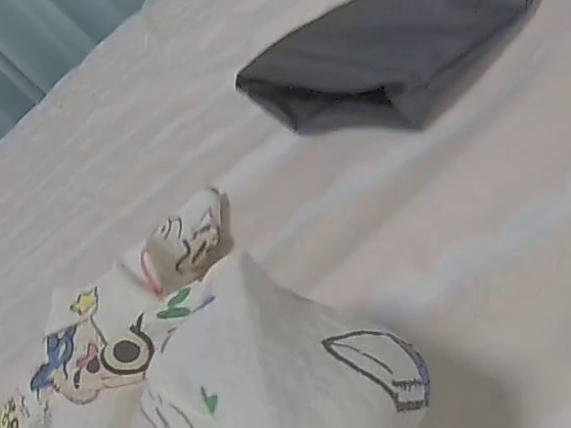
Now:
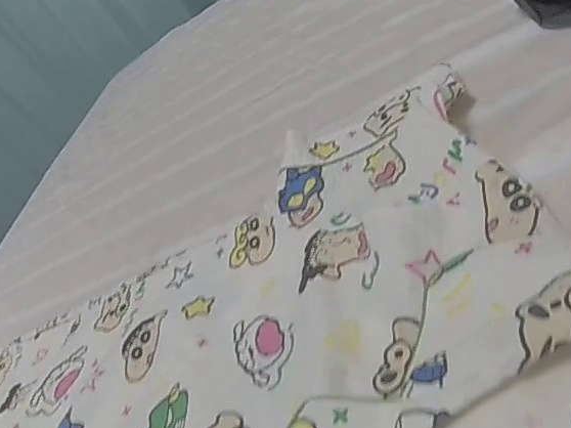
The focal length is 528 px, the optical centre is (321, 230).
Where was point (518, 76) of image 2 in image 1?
[269, 213]
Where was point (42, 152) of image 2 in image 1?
out of view
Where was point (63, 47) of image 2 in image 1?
out of view
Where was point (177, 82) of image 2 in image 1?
out of view
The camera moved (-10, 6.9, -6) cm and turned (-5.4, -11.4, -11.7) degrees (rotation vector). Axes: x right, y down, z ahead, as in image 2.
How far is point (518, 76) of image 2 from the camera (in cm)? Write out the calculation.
Same point in image 1: (269, 213)
Lens distortion: too large to triangulate
Depth ≈ 33.6 cm
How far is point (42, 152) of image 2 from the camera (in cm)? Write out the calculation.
Same point in image 1: out of view, so can't triangulate
Depth ≈ 189.8 cm
